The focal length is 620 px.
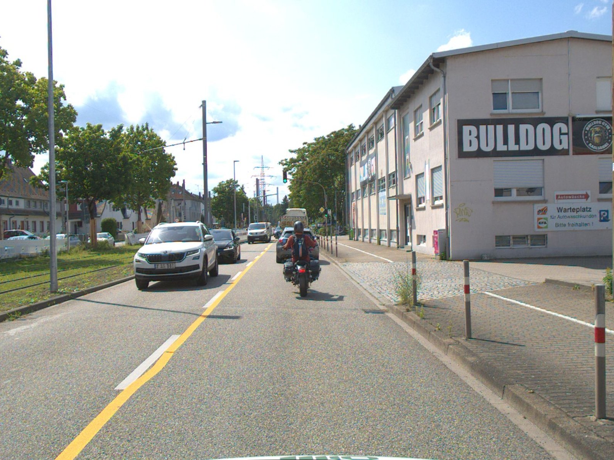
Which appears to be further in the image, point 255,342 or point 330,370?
point 255,342

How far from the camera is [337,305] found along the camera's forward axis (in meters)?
12.6

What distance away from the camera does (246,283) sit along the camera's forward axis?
1655 cm

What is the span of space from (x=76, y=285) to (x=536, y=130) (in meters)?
17.2

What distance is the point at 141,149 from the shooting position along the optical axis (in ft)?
206

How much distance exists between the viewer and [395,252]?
30747mm

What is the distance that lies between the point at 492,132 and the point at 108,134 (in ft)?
105

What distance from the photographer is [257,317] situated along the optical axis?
10.6 m

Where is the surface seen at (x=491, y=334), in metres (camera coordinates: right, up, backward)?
(2.41, -1.30, -8.14)

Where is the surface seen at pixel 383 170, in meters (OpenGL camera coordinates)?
(4.92, 3.69, -40.07)

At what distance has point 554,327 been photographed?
847 cm

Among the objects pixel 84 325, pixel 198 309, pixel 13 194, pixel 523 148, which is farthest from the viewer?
pixel 13 194

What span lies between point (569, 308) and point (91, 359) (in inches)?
298

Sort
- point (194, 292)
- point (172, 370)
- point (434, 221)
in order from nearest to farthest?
point (172, 370) → point (194, 292) → point (434, 221)

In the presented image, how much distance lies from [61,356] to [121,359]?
98 centimetres

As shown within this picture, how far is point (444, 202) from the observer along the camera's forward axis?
24650mm

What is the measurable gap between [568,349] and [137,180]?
56606 millimetres

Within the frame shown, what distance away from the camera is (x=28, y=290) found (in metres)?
17.2

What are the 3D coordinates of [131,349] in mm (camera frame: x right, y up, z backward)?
(-2220, -1446, -7806)

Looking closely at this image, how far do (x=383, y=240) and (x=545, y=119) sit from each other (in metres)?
18.0

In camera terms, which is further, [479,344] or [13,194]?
[13,194]

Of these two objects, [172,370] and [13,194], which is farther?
[13,194]

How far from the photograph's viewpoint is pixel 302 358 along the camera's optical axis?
24.2ft
